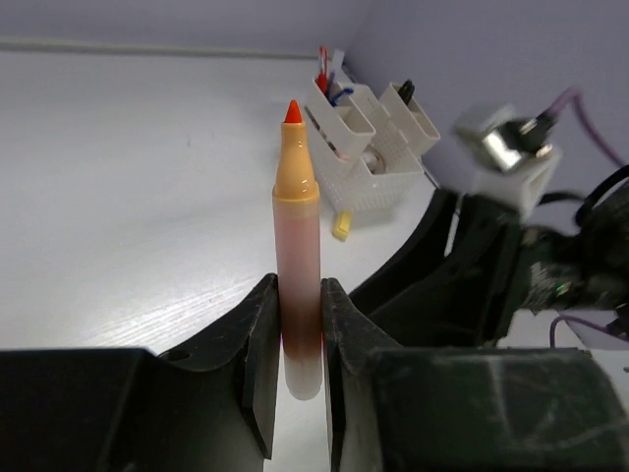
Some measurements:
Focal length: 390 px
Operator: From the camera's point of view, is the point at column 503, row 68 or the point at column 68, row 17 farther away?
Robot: the point at column 503, row 68
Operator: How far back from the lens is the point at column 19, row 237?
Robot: ~385 millimetres
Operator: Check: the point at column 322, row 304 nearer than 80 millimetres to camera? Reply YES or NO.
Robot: NO
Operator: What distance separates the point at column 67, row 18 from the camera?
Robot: ~548 millimetres
